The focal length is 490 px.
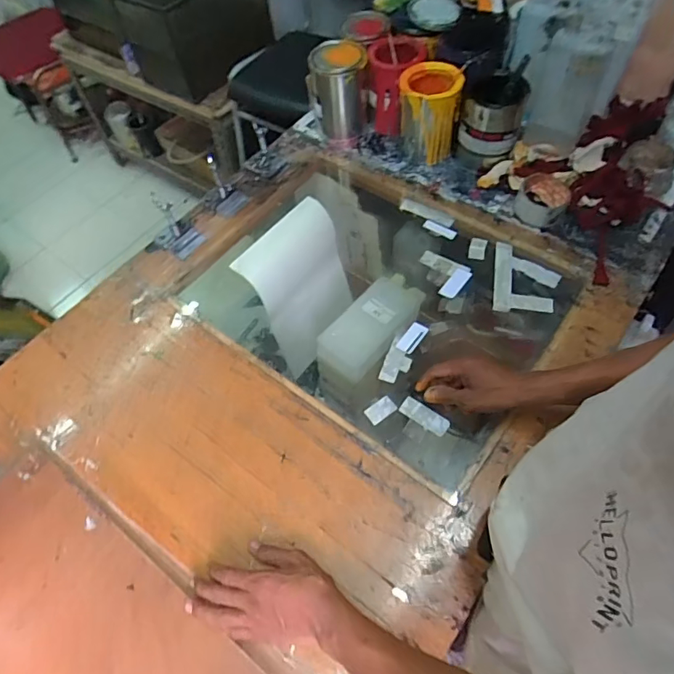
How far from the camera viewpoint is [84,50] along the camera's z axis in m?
1.540

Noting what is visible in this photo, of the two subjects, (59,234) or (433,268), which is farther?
(59,234)

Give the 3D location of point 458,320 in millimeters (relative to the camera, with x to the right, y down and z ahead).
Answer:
(188, -25, 767)

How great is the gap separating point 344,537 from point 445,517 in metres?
0.127

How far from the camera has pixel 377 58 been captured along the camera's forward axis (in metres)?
0.912

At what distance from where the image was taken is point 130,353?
0.754m

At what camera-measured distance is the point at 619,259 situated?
782 millimetres

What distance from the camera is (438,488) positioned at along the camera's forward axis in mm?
624

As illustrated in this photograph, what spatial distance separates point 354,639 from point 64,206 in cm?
190.0

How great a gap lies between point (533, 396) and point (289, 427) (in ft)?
1.042

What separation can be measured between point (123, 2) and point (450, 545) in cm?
142.5

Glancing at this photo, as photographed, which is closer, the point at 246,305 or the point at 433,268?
the point at 433,268

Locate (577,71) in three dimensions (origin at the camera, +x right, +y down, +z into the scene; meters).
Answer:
(0.392, -0.434, 0.805)

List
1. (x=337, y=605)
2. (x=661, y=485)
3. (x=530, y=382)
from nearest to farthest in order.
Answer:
(x=661, y=485)
(x=337, y=605)
(x=530, y=382)

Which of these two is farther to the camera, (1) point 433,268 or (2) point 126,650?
(1) point 433,268

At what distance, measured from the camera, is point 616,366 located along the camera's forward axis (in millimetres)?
529

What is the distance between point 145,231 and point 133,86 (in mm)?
492

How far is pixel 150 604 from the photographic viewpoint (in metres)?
0.565

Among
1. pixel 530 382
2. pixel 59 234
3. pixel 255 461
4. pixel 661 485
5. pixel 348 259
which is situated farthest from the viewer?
pixel 59 234

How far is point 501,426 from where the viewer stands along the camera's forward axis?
65.7cm

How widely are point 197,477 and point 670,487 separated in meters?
0.543

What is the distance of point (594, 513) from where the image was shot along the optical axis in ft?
0.974

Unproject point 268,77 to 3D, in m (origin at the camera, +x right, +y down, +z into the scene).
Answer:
(-0.168, -0.641, 1.219)
